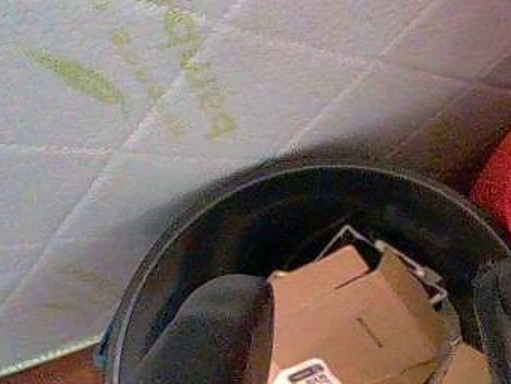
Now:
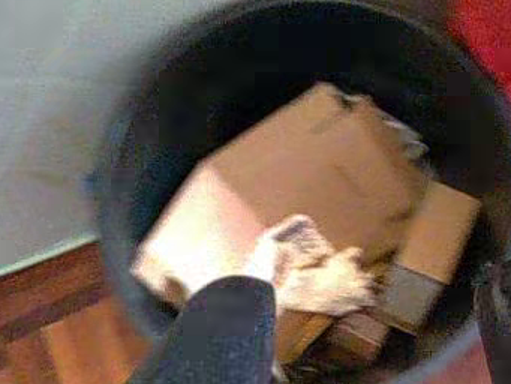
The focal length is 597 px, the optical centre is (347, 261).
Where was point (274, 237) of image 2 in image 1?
[289, 378]
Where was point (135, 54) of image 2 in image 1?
[153, 212]
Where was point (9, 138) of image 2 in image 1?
[17, 286]
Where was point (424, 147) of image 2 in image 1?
[446, 293]
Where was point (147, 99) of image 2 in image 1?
[163, 261]
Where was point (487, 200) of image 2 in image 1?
out of view
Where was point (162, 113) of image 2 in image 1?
[178, 269]
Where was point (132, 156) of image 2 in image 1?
[145, 319]
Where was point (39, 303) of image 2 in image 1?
out of view
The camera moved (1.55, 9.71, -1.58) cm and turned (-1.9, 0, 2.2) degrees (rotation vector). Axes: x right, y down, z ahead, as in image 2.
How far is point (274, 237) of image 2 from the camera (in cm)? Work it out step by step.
Same point in image 1: (289, 378)
Lens distortion: small
Without the rotation = (289, 378) rotated by (1.9, 0, -2.2) degrees = (293, 360)
Disparity in y = 360 - 237 = 123 px
Pixels from centre = 360 - 261 = 99 px
Depth = (focal length * move down - pixels from centre * move ahead) / disparity = (597 * 9.71 - 99 * (-1.58)) / 123 = (5796.87 - (-156.42)) / 123 = 5953.29 / 123 = 48.4 cm
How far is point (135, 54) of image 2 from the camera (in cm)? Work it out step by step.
Same point in image 1: (153, 212)
Lens distortion: small
Without the rotation = (153, 212) rotated by (1.9, 0, -2.2) degrees = (150, 200)
Disparity in y = 200 - 54 = 146 px
Pixels from centre = 200 - 261 = -61 px
Depth = (focal length * move down - pixels from centre * move ahead) / disparity = (597 * 9.71 - (-61) * (-1.58)) / 146 = (5796.87 - 96.38) / 146 = 5700.49 / 146 = 39.0 cm
